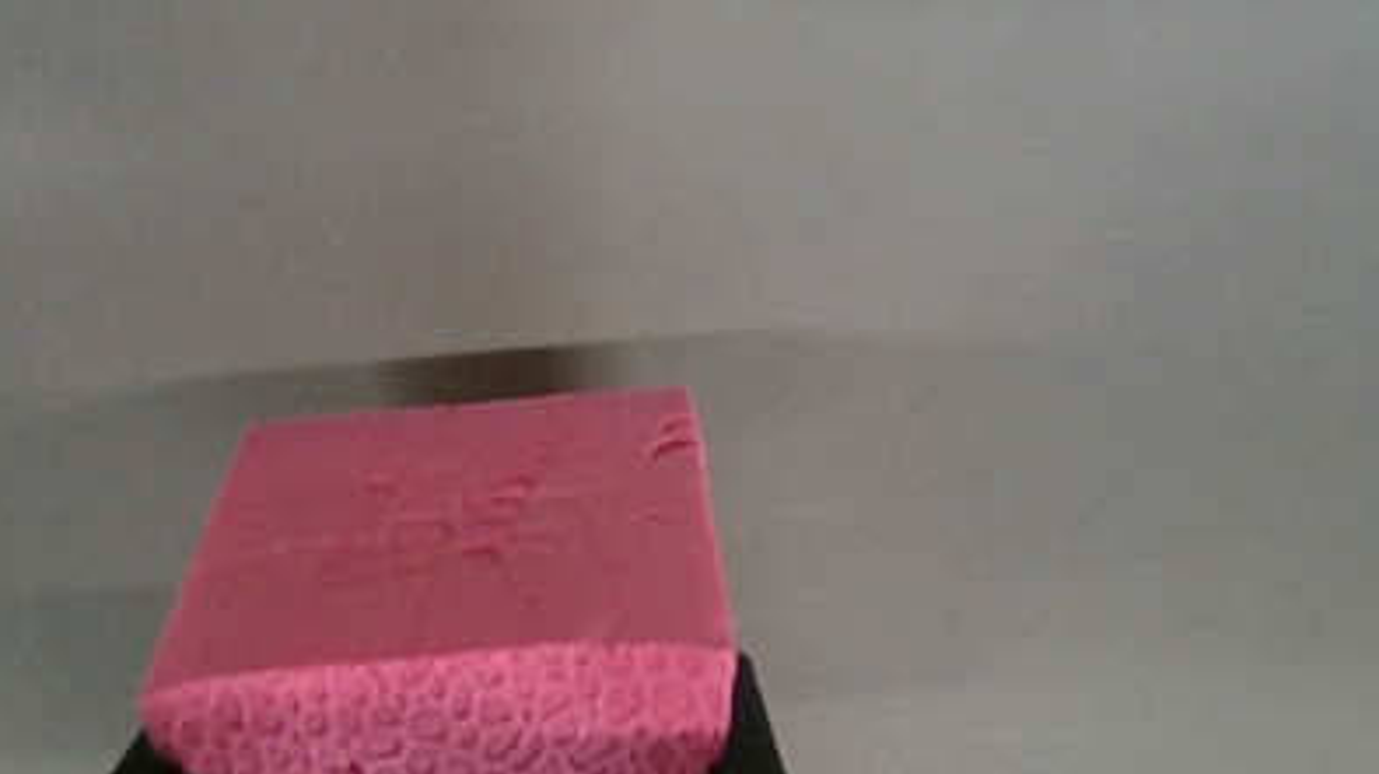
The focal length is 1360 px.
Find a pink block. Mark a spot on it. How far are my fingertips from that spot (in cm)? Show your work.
Where the fingertips would meet: at (465, 716), depth: about 16.4 cm
Pink block: at (442, 688), depth: about 12.7 cm
Ahead = object depth - fingertip depth = 12.7 - 16.4 = -3.7 cm
Right of the fingertips: about 0.0 cm
Down from the fingertips: about -1.6 cm
Total distance = sqrt(ahead^2 + right^2 + down^2) = sqrt((-3.7)^2 + 0.0^2 + (-1.6)^2) = 4.0 cm
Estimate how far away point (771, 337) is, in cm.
20.9
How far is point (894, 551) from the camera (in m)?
0.220
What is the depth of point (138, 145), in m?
0.199
